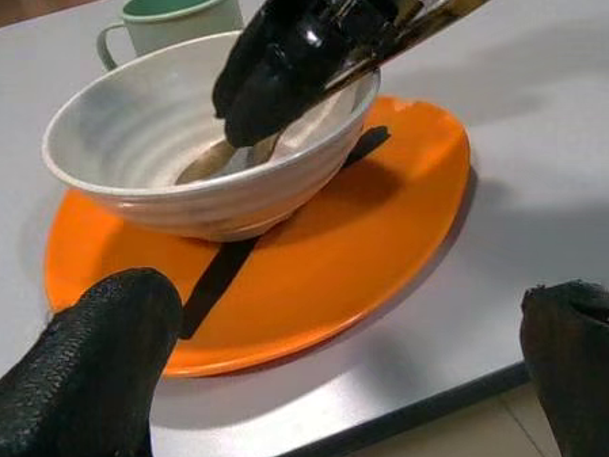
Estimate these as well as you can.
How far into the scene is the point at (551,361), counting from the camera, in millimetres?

88mm

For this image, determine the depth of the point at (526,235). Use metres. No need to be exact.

0.24m

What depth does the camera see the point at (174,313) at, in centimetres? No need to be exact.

10cm

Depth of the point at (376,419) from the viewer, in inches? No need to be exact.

7in

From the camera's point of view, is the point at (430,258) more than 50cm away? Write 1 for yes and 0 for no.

0

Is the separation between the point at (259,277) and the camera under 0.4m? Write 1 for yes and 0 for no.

1

